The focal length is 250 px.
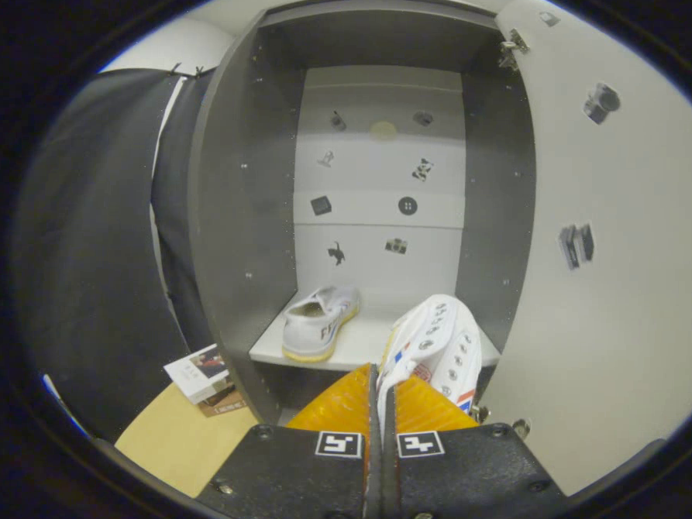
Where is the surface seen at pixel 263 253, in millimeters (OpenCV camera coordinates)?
(-129, -11, 376)

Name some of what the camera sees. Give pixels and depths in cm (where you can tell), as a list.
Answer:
- white canvas high-top shoe (437, 341)
- white low shoe (320, 321): 28.7 cm

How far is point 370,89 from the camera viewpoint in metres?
0.42

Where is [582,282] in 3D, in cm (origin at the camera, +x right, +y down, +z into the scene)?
(19.7, 2.1, 13.7)

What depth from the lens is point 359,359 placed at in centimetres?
29.1

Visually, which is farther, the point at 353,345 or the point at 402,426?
the point at 353,345

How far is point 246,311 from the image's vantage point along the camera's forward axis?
31.4 centimetres

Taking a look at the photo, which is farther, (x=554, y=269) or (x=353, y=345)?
(x=353, y=345)

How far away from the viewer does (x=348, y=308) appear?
0.36m

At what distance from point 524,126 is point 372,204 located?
0.33m

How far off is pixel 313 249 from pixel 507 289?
0.37 metres

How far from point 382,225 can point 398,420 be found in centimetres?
43.7

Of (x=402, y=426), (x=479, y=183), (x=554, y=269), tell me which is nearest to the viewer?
(x=402, y=426)

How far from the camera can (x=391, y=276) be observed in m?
0.51

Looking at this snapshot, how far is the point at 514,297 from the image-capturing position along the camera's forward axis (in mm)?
254

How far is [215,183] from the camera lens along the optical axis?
238mm

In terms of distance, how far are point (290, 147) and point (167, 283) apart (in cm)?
80.5

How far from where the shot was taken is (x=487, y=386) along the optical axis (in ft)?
0.92
